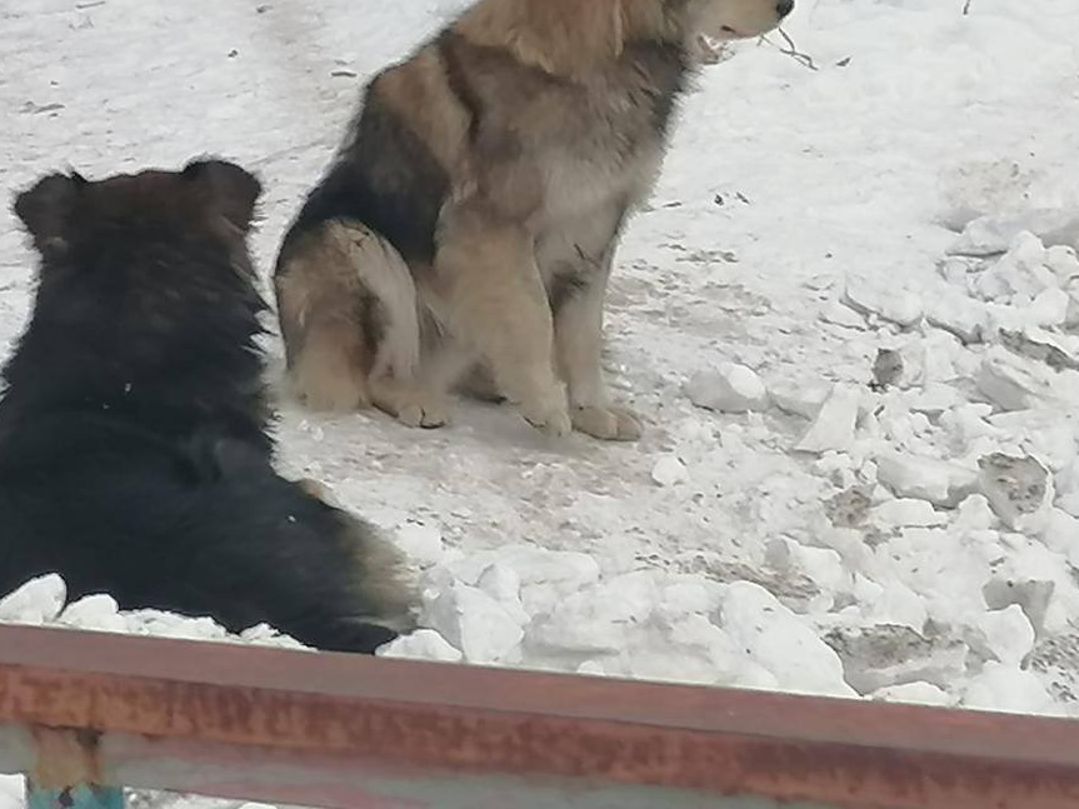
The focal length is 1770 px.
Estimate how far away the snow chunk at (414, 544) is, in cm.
408.2
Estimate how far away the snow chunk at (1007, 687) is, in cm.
345.5
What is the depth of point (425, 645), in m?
3.221
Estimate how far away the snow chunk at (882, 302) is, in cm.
570.7
